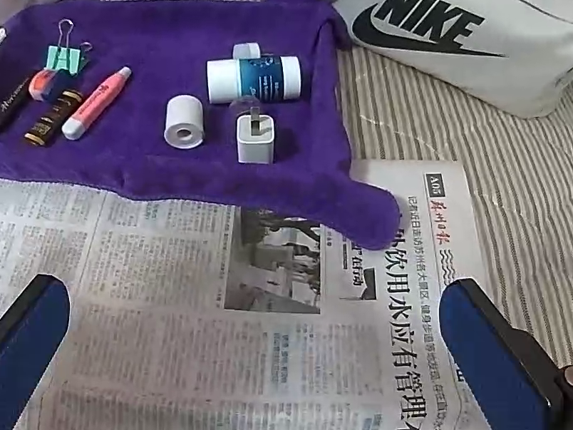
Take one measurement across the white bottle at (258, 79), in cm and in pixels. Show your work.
Real size ≈ 7.5 cm
Endpoints: (207, 81), (302, 78)
Size in pixels = √((302 − 207)² + (81 − 78)²) = 95 px
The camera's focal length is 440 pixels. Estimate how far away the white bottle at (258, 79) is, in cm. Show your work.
Distance from the camera = focal length × real size / size in pixels = 440 × 7.5 / 95 = 34.7 cm
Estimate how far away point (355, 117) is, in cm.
36.6
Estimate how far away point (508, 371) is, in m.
0.070
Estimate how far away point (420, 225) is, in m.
0.292
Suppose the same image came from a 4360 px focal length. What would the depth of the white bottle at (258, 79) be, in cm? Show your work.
Distance from the camera = focal length × real size / size in pixels = 4360 × 7.5 / 95 = 344.2 cm
